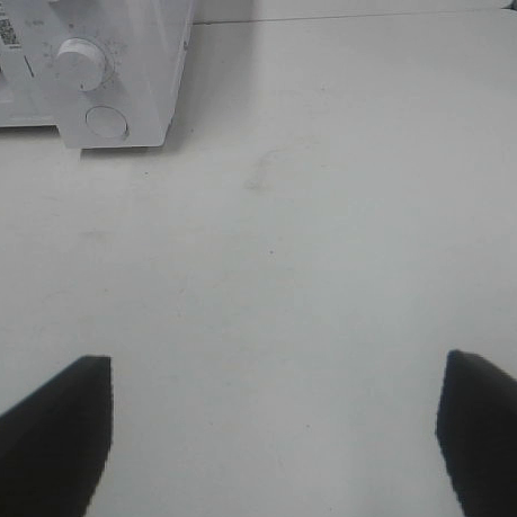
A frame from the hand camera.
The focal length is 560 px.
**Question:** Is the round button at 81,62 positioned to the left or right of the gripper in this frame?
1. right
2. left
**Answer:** 2.

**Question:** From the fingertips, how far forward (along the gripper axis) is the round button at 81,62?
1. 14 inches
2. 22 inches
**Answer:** 1.

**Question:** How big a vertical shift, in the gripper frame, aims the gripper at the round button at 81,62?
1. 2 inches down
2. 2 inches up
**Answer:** 2.

